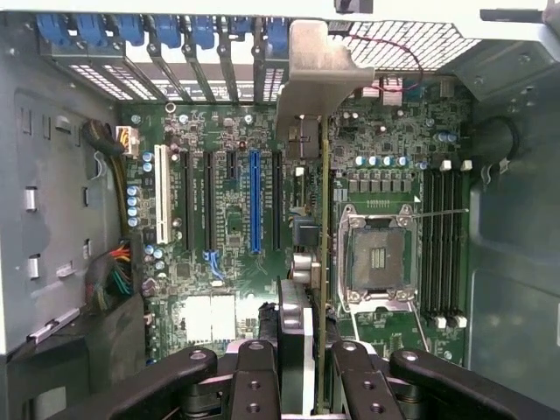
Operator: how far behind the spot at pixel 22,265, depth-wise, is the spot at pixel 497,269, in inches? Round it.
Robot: 4 in, approximately.
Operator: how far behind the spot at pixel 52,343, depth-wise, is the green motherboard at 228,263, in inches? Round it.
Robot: 5 in, approximately.
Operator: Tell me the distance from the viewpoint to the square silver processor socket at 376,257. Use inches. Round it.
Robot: I'd say 13 in.
